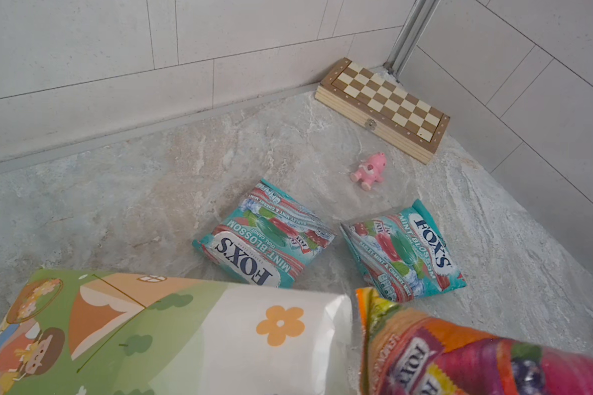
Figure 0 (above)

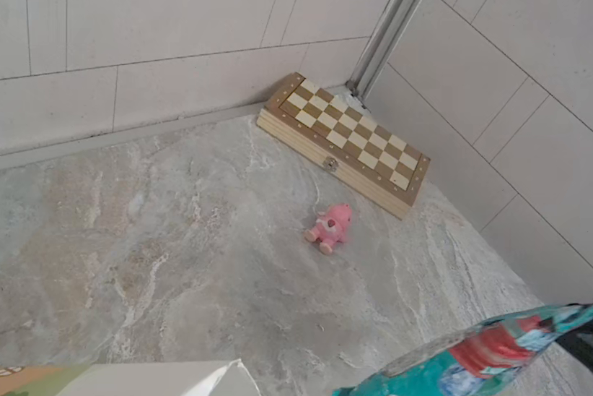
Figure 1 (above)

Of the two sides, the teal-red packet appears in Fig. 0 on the right.
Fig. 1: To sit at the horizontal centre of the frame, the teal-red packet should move left.
